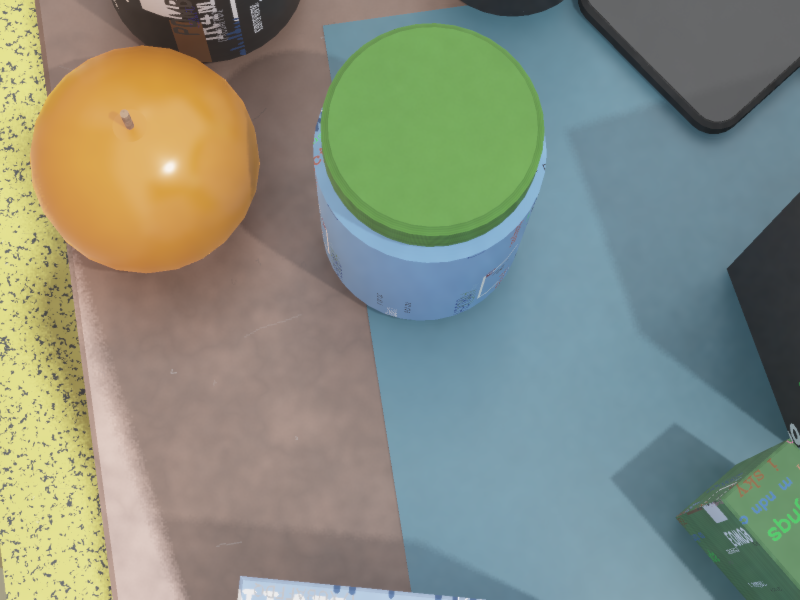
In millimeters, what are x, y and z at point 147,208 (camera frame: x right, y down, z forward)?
(-73, -26, 436)

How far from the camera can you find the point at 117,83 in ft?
1.440

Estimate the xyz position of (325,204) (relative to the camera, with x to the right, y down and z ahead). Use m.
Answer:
(-0.021, -0.026, 0.417)

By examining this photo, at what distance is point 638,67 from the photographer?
0.504 metres

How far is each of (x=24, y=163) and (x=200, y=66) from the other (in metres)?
0.725

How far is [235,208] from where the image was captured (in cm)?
45.4

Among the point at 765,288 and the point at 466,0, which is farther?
the point at 466,0

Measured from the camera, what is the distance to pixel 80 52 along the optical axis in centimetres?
50.7

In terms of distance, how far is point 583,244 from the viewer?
494 millimetres

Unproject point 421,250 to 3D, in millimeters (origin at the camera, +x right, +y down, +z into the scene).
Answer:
(6, -13, 407)

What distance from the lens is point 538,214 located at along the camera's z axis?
1.629ft

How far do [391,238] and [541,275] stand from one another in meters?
0.103

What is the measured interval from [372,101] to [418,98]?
0.040 feet

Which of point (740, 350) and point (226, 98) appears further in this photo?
point (740, 350)

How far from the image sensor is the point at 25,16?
3.838 ft

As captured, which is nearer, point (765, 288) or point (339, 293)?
point (765, 288)

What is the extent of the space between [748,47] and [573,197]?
77 millimetres

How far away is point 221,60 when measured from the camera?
0.500 m

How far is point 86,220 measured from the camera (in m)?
0.440

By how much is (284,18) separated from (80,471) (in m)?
0.662
